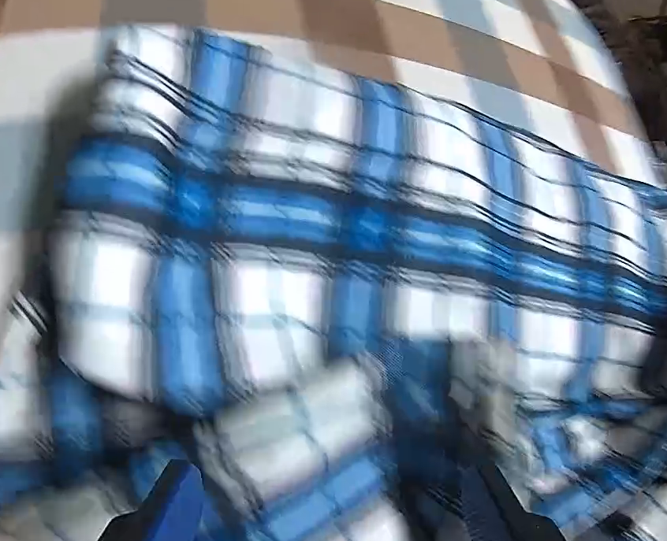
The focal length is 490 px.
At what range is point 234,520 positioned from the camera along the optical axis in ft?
0.497

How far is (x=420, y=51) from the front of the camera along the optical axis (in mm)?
310

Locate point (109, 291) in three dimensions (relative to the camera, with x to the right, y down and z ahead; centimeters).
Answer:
(-7.8, 0.5, 15.9)

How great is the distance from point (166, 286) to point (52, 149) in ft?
0.306

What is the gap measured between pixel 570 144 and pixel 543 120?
0.104ft

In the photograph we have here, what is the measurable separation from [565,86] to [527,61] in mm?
49

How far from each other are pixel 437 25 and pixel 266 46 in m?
0.146

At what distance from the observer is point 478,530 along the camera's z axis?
9.3cm

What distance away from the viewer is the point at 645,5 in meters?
1.199

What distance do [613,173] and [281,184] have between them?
12.70 inches

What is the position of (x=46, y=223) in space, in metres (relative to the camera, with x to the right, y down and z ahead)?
(-0.121, -0.024, 0.182)

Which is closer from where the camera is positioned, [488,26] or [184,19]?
[184,19]

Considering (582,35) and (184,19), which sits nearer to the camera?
(184,19)

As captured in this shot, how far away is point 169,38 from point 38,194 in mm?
88

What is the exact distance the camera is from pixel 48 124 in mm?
193

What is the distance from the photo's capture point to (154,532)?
0.253 ft

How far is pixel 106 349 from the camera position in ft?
0.510

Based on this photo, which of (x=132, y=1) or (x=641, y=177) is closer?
(x=132, y=1)

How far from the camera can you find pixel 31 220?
0.586 ft

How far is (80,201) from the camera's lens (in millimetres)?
161

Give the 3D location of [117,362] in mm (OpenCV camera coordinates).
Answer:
(-76, 30, 157)
